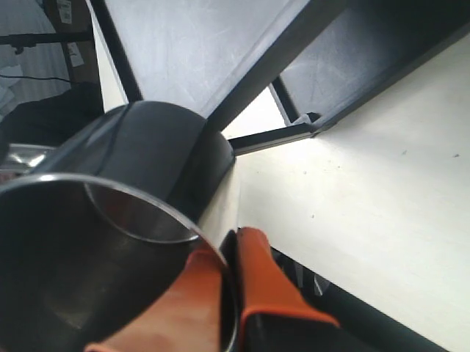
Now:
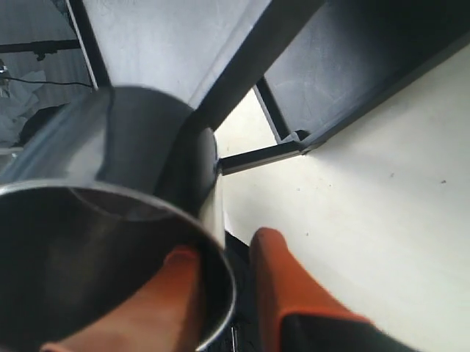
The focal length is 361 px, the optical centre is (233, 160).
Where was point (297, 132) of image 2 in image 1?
[308, 114]
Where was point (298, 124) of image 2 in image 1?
[309, 106]
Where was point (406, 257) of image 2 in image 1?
[416, 231]
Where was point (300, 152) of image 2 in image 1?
[311, 135]
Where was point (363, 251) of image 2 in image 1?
[371, 229]
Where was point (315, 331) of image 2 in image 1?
on the gripper
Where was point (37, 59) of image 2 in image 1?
[15, 53]
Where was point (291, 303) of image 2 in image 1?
on the gripper
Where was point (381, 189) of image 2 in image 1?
[393, 166]
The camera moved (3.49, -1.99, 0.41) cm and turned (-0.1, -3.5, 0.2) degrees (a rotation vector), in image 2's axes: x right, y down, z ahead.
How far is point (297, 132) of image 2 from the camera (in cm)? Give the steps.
Same point in image 1: (308, 114)
Lens distortion: small
Without the rotation = (308, 114) rotated by (0.1, 3.5, -0.2) degrees = (331, 112)
Disparity in x = 331 - 297 = 34 px
Pixels from centre = 331 - 233 = 98 px
Depth = (focal length × move right - pixels from centre × move ahead) / disparity = (361 × 3.49 - 98 × 0.41) / 34 = (1259.89 - 40.18) / 34 = 1219.71 / 34 = 35.9 cm
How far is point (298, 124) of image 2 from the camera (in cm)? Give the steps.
Same point in image 1: (309, 106)
Lens distortion: small
Without the rotation = (309, 106) rotated by (0.1, 3.5, -0.2) degrees = (332, 104)
Disparity in x = 332 - 298 = 34 px
Pixels from centre = 332 - 233 = 99 px
Depth = (focal length × move right - pixels from centre × move ahead) / disparity = (361 × 3.49 - 99 × 0.41) / 34 = (1259.89 - 40.59) / 34 = 1219.3 / 34 = 35.9 cm
